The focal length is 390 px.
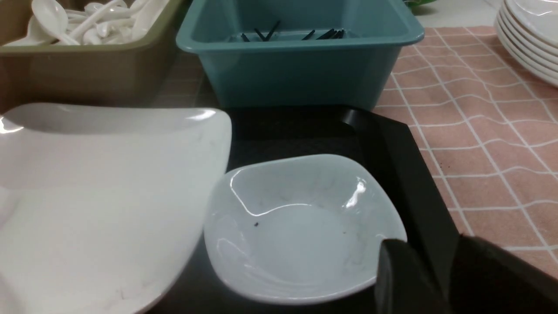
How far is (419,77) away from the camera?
19.10 inches

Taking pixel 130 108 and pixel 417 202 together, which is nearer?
pixel 417 202

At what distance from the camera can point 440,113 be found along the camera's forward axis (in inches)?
16.54

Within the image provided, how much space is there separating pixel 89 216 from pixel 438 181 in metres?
0.289

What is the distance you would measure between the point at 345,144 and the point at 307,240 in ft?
0.417

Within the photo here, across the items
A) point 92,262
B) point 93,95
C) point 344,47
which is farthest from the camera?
point 93,95

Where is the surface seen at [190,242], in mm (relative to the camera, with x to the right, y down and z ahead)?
(-67, 54, 274)

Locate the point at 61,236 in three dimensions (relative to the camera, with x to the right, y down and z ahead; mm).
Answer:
(-172, 55, 303)

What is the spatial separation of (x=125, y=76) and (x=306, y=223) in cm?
23.5

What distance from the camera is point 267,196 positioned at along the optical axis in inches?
12.47

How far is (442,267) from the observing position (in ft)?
0.804

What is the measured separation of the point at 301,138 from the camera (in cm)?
39.7

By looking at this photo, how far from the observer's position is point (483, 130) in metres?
0.394

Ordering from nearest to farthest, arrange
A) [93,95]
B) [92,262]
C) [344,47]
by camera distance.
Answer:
[92,262]
[344,47]
[93,95]

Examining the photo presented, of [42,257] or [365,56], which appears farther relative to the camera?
[365,56]

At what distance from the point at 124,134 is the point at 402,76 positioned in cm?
32.8

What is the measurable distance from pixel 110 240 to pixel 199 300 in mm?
92

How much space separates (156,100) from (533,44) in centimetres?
43.8

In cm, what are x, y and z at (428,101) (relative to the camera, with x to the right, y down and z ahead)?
(15.7, -7.0, 44.1)

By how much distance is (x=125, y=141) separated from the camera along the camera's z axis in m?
0.393

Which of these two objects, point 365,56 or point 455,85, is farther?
point 455,85

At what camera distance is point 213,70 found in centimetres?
38.0

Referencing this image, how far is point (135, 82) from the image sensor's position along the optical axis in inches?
15.82
